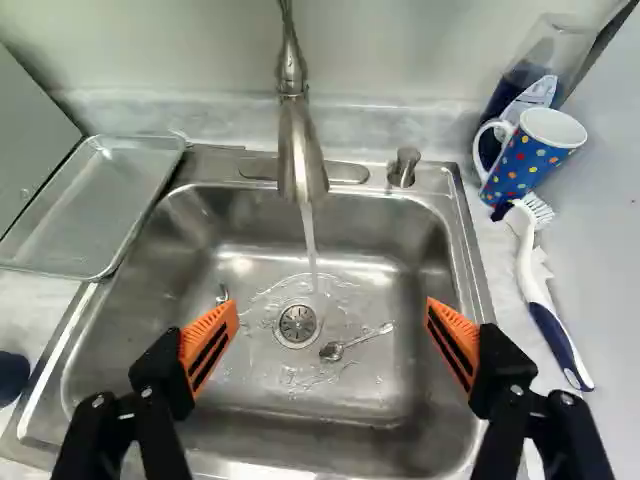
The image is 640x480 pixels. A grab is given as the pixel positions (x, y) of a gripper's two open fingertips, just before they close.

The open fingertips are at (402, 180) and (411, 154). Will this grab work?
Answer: Yes

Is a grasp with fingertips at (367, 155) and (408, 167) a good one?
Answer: No

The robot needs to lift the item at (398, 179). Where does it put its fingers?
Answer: [[388, 161], [420, 171]]

